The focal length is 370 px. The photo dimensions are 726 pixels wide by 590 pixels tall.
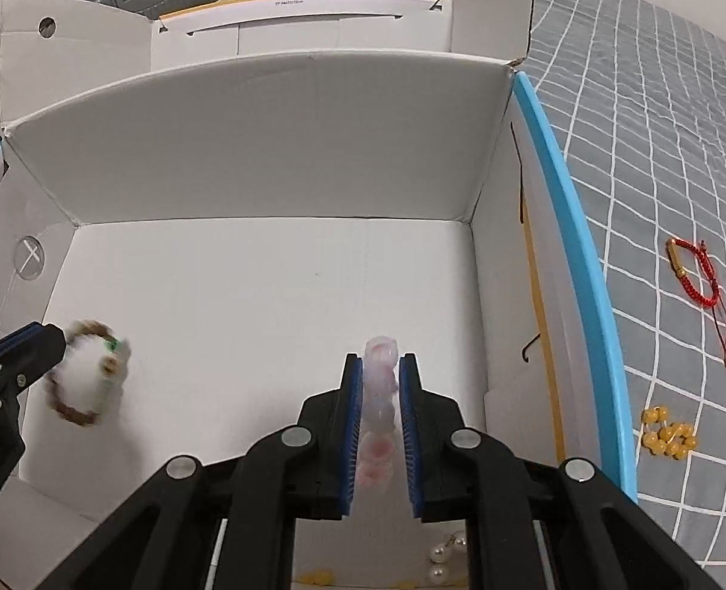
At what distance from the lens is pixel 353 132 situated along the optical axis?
174 millimetres

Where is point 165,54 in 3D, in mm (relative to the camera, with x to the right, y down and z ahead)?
(-232, -269, 312)

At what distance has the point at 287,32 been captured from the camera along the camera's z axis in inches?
12.04

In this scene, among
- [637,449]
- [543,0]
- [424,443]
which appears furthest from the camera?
[543,0]

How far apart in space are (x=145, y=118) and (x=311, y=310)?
14.6 centimetres

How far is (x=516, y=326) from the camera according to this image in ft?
0.472

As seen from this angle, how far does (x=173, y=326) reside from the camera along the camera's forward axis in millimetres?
208

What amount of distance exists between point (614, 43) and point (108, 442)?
856 millimetres

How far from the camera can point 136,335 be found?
205mm

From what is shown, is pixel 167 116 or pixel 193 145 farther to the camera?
pixel 193 145

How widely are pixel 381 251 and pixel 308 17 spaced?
0.275m

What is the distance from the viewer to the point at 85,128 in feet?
0.527

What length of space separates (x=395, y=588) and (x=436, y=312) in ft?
0.506

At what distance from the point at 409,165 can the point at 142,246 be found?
0.641 feet

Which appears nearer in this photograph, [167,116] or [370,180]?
[167,116]

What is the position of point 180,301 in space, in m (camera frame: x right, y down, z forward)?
(-0.116, 0.005, 0.215)

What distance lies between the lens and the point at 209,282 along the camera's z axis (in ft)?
0.723

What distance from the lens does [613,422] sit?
0.072m

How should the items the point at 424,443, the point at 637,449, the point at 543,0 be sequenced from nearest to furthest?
the point at 424,443
the point at 637,449
the point at 543,0

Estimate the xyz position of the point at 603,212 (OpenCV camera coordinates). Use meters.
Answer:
(0.188, -0.063, 0.241)

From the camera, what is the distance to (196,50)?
12.27 inches

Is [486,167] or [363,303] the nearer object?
[486,167]

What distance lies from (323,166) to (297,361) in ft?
0.356
